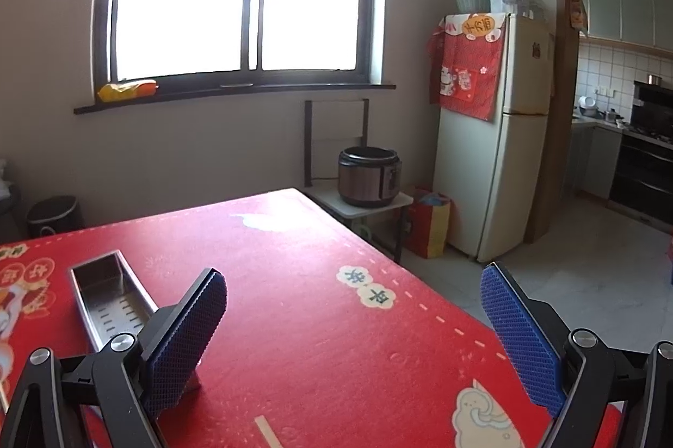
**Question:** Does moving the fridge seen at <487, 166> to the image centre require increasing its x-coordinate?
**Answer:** No.

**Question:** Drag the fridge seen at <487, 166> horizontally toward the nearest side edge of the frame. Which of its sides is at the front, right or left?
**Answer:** Right.

